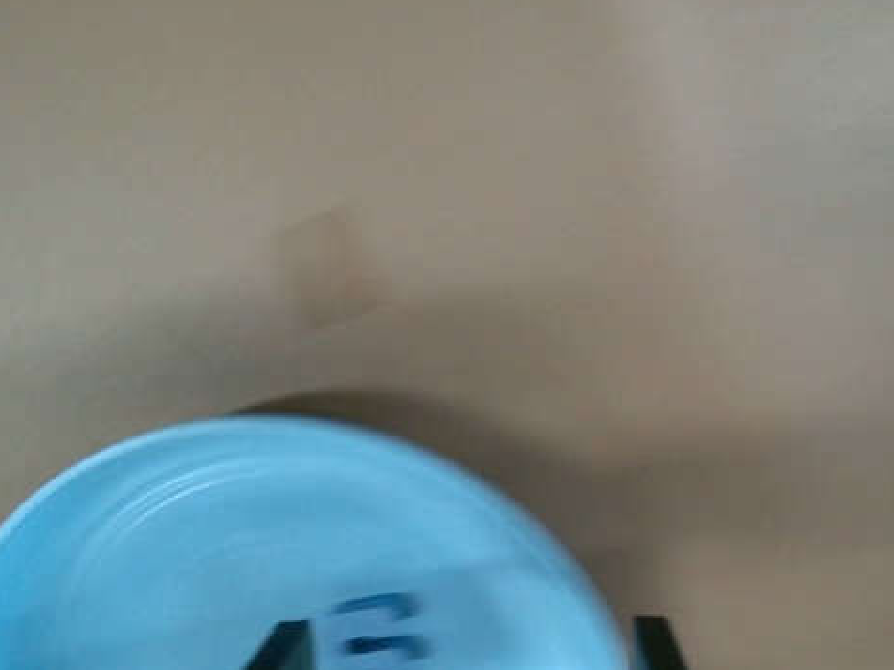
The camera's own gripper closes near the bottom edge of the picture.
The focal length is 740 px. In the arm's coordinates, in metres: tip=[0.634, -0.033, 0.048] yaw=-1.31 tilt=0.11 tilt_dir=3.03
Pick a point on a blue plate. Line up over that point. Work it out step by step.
Blue plate: at (121, 598)
Where the gripper would land: (490, 562)
Gap right in the image ≈ -0.108 m
Gap up in the image ≈ -0.012 m
Image right, in the arm's axes = (cos(yaw), sin(yaw)) = (cos(-1.31), sin(-1.31)) = (0.258, -0.966)
Image up, in the arm's axes = (-sin(yaw), cos(yaw)) = (0.966, 0.258)
Move = gap right * image right + gap up * image up = -0.108 * (0.258, -0.966) + (-0.012) * (0.966, 0.258) = (-0.039, 0.101) m
Goal = tip + move = (0.634, -0.033) + (-0.039, 0.101) = (0.595, 0.068) m
Distance to move = sqrt((-0.039)^2 + 0.101^2) = 0.108 m
Lined up to begin with (within 0.02 m)? 0.108 >= 0.02, so no
